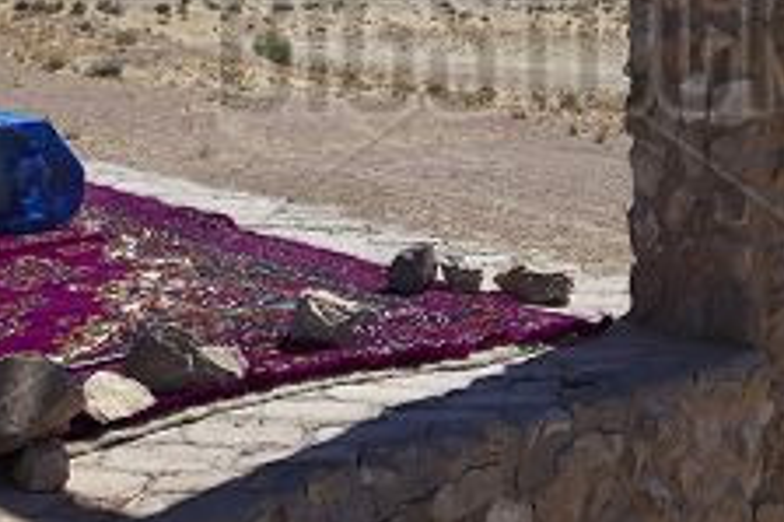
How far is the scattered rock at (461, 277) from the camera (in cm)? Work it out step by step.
Opposite edges: (439, 277), (489, 277)
Actual size ≈ 18.2 cm
Apparent size = 489 - 439 = 50 px
Focal length ≈ 1500 px
Distance = focal length × actual size / apparent size = 1500 × 18.2 / 50 = 546.0 cm
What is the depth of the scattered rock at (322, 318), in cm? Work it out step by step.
Opposite edges: (290, 318), (367, 317)
Actual size ≈ 23.3 cm
Apparent size = √((367 - 290)² + (318 - 317)²) = 77 px
Distance = focal length × actual size / apparent size = 1500 × 23.3 / 77 = 453.9 cm
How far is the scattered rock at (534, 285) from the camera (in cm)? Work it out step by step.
Opposite edges: (494, 280), (575, 289)
Actual size ≈ 28.2 cm
Apparent size = √((575 - 494)² + (289 - 280)²) = 81 px
Distance = focal length × actual size / apparent size = 1500 × 28.2 / 81 = 522.2 cm
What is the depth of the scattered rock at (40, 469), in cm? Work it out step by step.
Opposite edges: (10, 466), (71, 466)
Actual size ≈ 13.1 cm
Apparent size = 71 - 10 = 61 px
Distance = focal length × actual size / apparent size = 1500 × 13.1 / 61 = 322.1 cm
